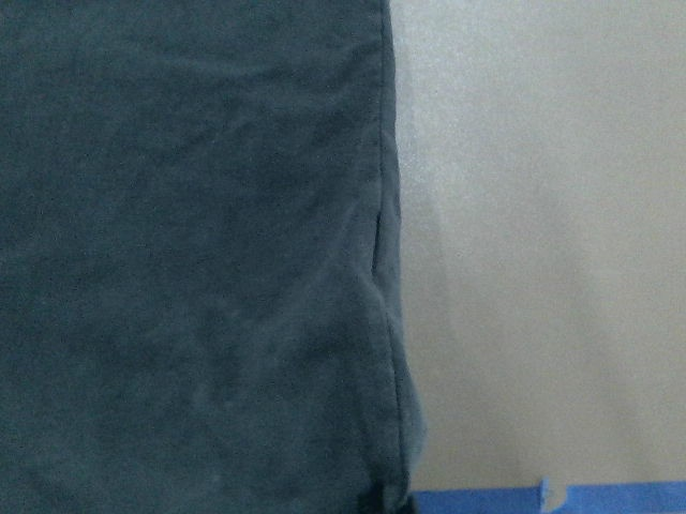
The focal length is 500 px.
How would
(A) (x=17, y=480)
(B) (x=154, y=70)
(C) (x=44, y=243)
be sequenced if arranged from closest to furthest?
(A) (x=17, y=480), (C) (x=44, y=243), (B) (x=154, y=70)

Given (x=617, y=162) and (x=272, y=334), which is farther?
(x=617, y=162)

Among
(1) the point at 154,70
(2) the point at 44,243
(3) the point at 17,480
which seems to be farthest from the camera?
(1) the point at 154,70

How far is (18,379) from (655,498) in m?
0.221

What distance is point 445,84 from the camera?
0.705 feet

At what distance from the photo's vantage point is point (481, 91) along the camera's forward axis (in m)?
0.214

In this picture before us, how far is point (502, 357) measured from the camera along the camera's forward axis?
0.586 ft

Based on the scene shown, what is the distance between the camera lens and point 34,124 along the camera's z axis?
0.671ft

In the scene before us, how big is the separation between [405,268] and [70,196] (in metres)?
0.135

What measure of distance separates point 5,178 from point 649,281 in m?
0.254

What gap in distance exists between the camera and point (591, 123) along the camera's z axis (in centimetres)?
20.9

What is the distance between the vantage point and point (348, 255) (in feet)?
0.597

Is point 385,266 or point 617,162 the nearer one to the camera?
point 385,266

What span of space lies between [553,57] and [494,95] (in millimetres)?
35

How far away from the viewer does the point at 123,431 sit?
167 mm

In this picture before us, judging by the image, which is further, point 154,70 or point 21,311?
point 154,70

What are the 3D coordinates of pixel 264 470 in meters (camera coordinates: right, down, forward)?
(-0.026, 0.071, 0.162)

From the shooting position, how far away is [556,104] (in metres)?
0.211

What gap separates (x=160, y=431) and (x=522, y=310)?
135 millimetres

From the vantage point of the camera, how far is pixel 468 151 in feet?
0.671

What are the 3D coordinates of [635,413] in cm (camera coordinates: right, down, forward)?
(10.2, 5.5, 17.3)

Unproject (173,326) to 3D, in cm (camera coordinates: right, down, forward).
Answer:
(-6.2, 2.6, 17.9)

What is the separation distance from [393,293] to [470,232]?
0.042 metres
